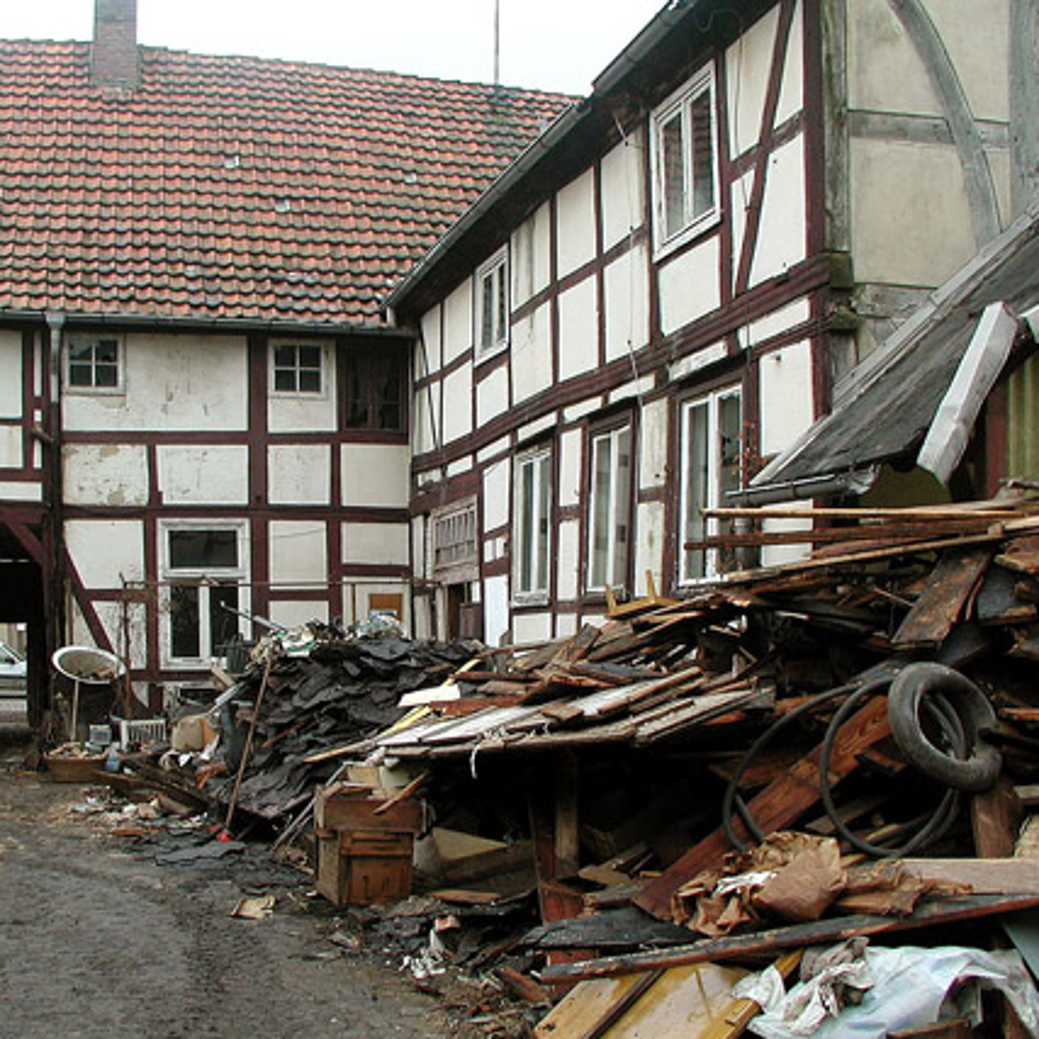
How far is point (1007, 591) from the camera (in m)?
6.354
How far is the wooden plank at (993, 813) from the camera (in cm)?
580.9
